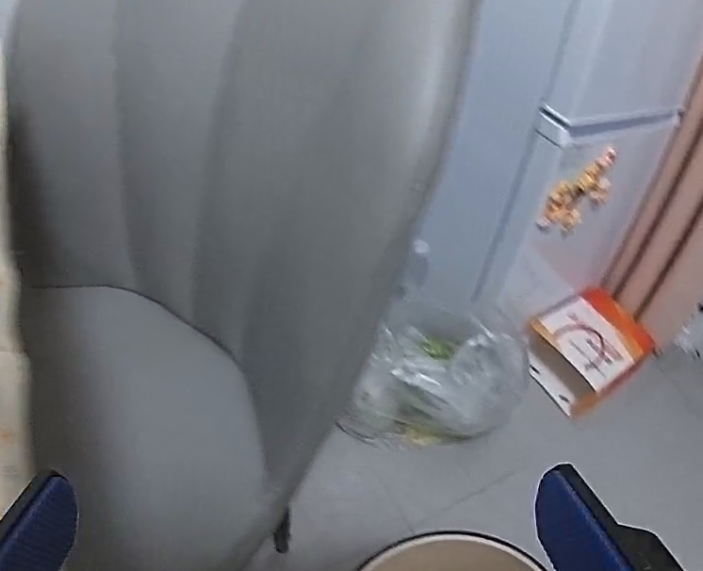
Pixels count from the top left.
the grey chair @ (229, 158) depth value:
0.498 m.
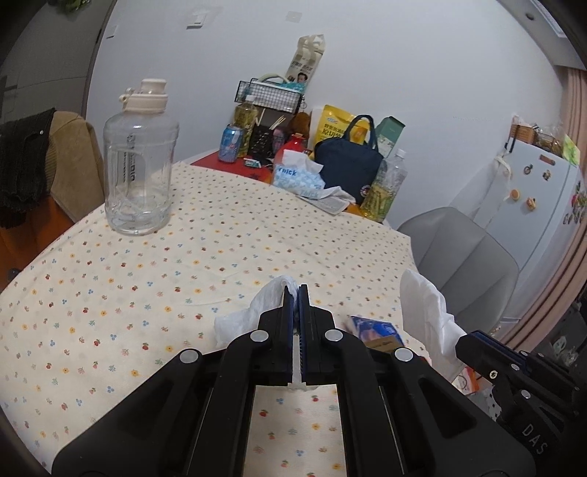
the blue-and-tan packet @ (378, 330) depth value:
0.256 m.
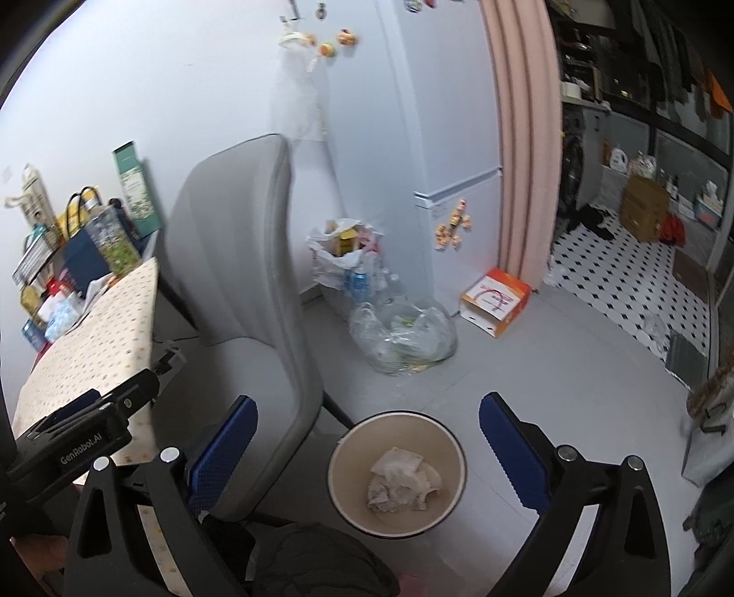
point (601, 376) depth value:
0.813 m.
